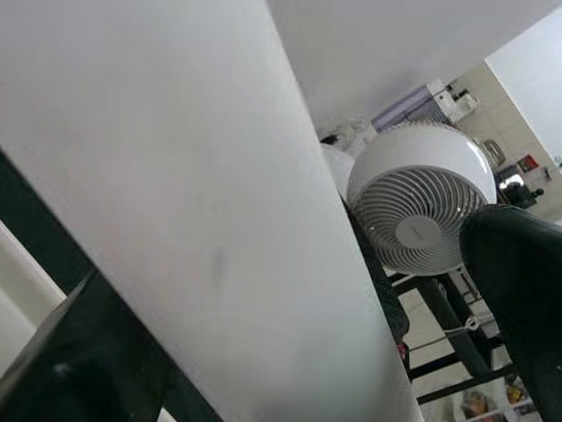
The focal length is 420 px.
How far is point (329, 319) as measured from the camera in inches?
2.57

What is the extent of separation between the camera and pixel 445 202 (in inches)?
33.23

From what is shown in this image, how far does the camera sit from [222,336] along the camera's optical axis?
2.46 inches

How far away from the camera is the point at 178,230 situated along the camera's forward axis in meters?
0.057

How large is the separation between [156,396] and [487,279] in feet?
0.217

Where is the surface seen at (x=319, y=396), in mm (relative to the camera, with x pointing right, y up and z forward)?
(6, -30, 68)

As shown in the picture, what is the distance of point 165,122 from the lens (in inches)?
2.25

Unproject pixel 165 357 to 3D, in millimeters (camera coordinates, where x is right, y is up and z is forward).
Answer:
(-18, -23, 69)

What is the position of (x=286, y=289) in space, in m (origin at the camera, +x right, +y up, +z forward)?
(0.001, -0.011, 0.061)

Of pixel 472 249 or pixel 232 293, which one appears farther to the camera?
pixel 472 249

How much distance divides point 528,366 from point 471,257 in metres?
0.027

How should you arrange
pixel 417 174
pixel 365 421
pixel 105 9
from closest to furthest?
pixel 105 9, pixel 365 421, pixel 417 174

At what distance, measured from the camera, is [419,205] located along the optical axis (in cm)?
85.8

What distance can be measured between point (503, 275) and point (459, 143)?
84.8 cm

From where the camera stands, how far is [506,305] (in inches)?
3.04

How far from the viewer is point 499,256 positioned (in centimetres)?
7.9

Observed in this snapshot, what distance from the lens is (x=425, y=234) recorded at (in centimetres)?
89.0

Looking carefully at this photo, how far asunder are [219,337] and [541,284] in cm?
5.2

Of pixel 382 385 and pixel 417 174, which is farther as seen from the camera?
pixel 417 174

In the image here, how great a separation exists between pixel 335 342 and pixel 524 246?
37 mm

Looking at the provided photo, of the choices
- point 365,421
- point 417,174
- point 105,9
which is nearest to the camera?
point 105,9

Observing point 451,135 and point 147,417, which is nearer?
point 147,417
